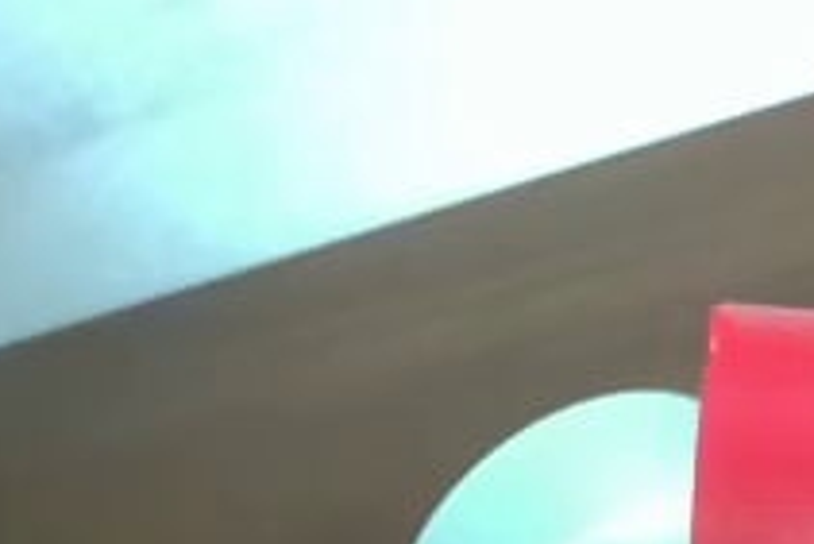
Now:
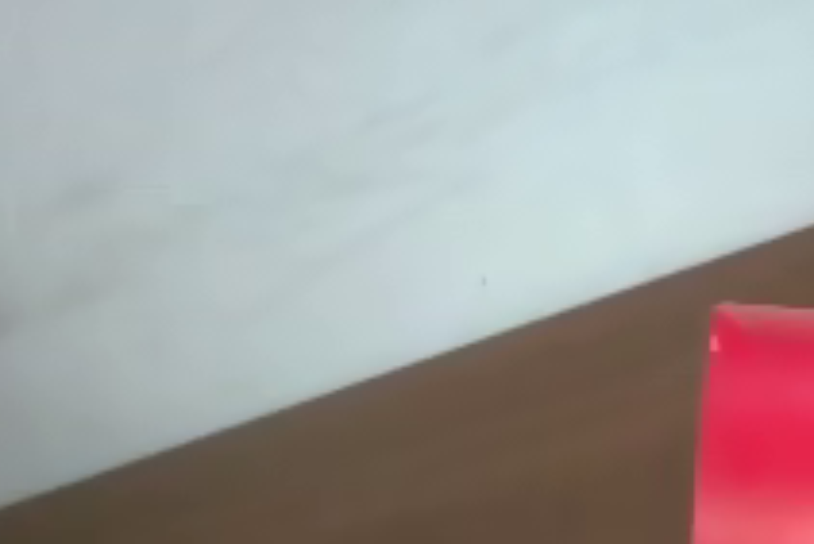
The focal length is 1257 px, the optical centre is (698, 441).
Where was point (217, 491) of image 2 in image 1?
[299, 309]
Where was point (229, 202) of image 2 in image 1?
[315, 9]
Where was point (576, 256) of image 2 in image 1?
[671, 80]
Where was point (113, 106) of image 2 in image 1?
out of view
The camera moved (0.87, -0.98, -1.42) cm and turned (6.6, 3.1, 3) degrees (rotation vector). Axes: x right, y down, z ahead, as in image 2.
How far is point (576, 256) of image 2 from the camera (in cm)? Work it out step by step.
In image 1: (671, 80)
Lens distortion: small
Corrected for the turn = (671, 80) rotated by (-6.6, -3.1, -3) degrees = (590, 235)
Parallax in y = 235 − 256 = -21 px
Pixels from centre = 235 − 441 = -206 px
Depth = (focal length × move down − pixels from centre × move ahead) / parallax = (1257 × (-0.98) − (-206) × (-1.42)) / (-21) = (-1231.86 − 292.52) / (-21) = -1524.38 / (-21) = 72.6 cm
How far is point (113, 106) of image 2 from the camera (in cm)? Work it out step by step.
In image 1: out of view, so can't triangulate
Depth ≈ 67.7 cm
